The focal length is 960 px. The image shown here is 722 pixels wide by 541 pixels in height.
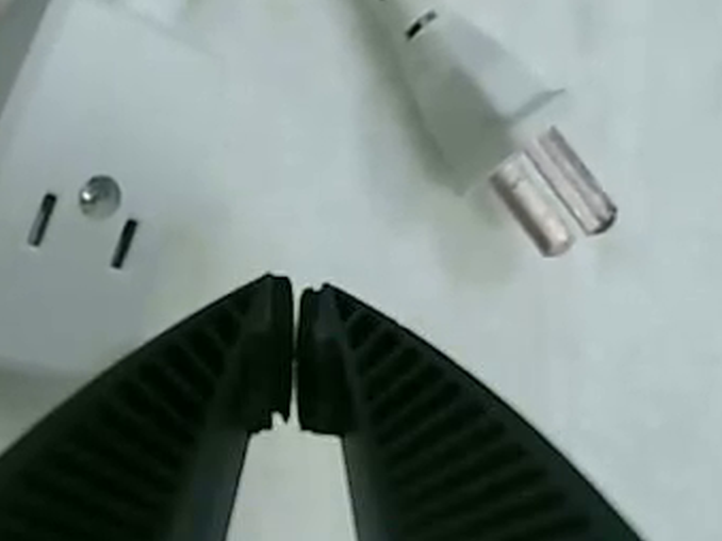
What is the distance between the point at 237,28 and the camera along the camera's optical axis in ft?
0.467

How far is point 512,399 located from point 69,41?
0.282 ft

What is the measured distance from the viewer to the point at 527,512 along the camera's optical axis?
0.295 ft

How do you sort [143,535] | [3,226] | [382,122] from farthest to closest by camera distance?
[382,122]
[3,226]
[143,535]

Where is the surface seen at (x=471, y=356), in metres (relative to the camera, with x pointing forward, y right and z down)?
(0.153, 0.017, 0.014)

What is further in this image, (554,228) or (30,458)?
(554,228)

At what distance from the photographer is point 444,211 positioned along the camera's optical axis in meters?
0.149

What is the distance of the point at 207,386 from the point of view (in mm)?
109

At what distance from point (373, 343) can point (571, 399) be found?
5.1 cm

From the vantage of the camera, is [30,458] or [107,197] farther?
[107,197]

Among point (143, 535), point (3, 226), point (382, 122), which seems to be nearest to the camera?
point (143, 535)

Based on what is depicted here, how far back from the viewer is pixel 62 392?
146mm

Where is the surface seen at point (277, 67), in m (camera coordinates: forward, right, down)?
(0.144, -0.013, -0.031)

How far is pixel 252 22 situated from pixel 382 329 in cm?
5.4

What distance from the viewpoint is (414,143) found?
0.148m

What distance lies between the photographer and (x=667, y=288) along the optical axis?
0.156m

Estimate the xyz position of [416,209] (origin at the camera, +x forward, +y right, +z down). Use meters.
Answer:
(0.149, 0.009, -0.009)

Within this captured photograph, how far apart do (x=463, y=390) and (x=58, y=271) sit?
5.2cm

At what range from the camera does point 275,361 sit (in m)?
0.124

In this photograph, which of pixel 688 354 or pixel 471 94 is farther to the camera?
pixel 688 354

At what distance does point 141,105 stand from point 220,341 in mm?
32

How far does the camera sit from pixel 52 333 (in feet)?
0.400

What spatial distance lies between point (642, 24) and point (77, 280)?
0.094 meters
